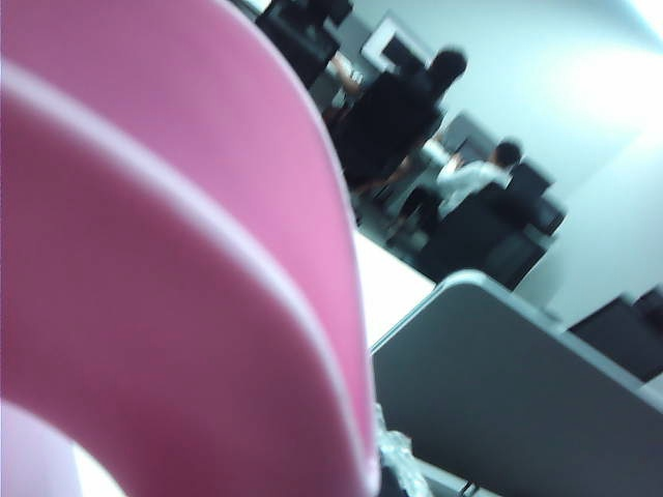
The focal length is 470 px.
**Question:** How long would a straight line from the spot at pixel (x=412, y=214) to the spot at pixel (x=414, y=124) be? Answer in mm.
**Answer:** 825

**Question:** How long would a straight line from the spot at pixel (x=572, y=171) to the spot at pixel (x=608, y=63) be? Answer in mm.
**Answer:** 739

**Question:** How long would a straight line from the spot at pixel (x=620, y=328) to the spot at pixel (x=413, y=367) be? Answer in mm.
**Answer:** 1938

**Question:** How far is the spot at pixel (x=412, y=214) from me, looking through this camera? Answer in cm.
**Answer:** 338.3

